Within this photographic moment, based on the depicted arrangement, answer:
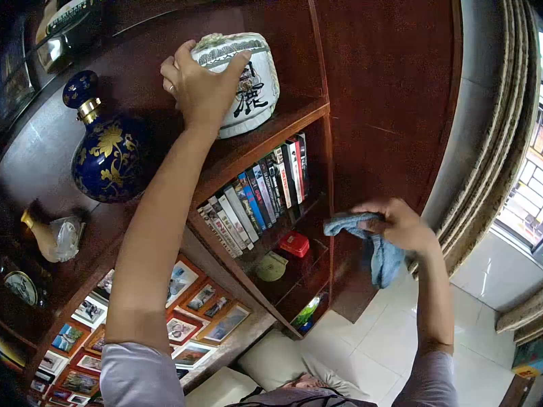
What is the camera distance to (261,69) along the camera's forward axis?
0.915 ft

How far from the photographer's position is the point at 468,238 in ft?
2.835

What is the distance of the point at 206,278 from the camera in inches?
25.57

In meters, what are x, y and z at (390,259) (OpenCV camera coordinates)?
(0.205, 0.098, 0.311)

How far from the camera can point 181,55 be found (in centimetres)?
21.4

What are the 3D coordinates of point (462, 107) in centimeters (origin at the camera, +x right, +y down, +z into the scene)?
(103.7, -54.6, 68.7)

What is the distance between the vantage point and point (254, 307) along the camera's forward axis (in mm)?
1009

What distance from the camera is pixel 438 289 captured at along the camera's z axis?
0.744 feet

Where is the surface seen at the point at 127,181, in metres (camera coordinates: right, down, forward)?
(-0.203, -0.032, 0.241)

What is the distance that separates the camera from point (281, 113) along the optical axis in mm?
374

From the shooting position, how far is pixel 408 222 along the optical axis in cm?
26.3

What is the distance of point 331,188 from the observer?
58.4 centimetres
